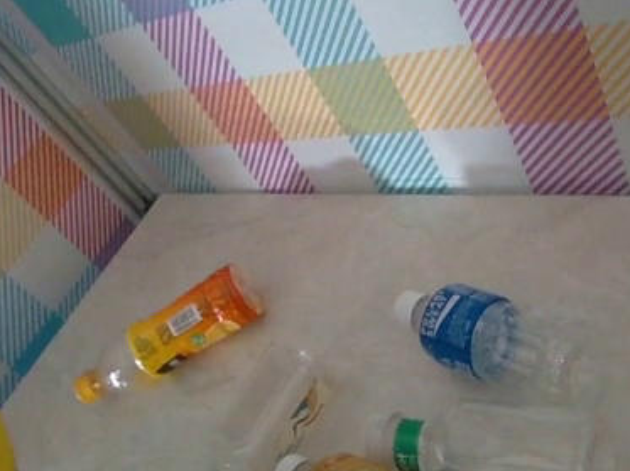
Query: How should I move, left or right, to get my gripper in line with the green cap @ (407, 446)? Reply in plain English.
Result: From the hand's current position, the green cap @ (407, 446) is to the right.
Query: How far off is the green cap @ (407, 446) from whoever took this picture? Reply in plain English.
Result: Seen from the camera, the green cap @ (407, 446) lies at a depth of 44.3 centimeters.
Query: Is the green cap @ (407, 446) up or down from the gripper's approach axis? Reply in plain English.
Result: For pointing at the green cap @ (407, 446), the required vertical shift in gripper coordinates is down.
